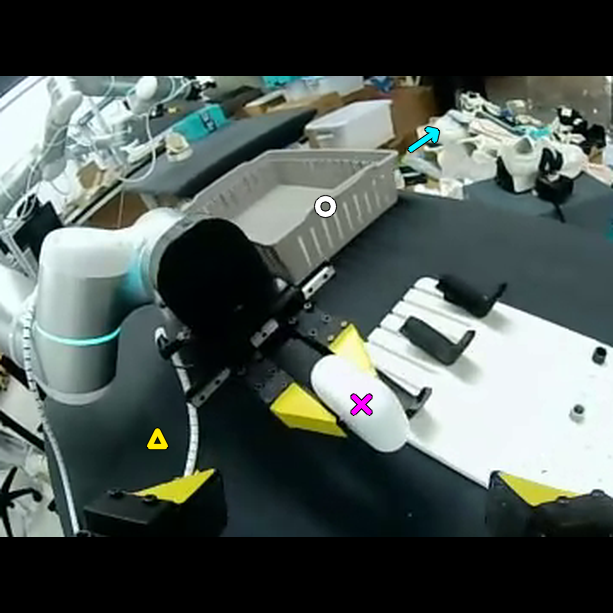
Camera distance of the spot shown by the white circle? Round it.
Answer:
Estimated at 43 cm.
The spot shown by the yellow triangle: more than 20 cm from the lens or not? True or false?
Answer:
true
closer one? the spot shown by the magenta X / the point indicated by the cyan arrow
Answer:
The nearer one is the spot shown by the magenta X.
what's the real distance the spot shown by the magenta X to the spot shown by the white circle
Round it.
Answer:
Looks like 33 cm.
